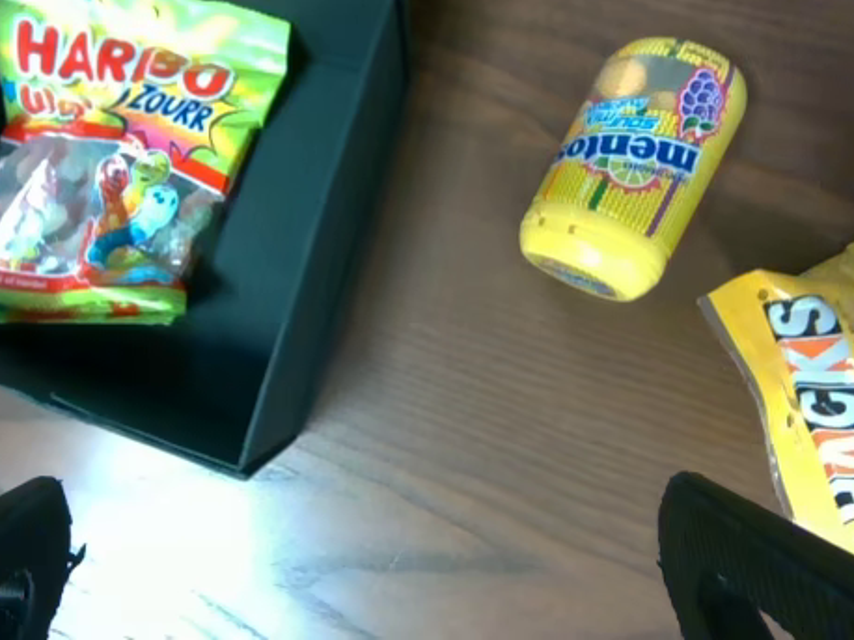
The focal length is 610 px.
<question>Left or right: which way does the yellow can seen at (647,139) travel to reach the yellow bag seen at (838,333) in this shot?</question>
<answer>Right</answer>
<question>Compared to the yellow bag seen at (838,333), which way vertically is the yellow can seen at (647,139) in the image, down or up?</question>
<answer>Up</answer>
